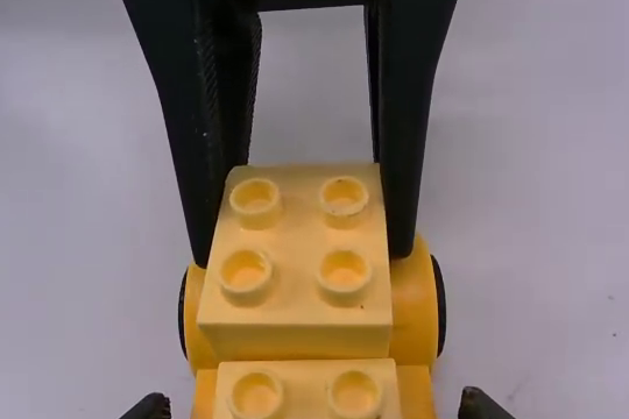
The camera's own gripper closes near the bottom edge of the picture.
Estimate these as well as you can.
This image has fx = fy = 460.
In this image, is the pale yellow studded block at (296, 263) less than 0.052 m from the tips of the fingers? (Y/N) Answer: Y
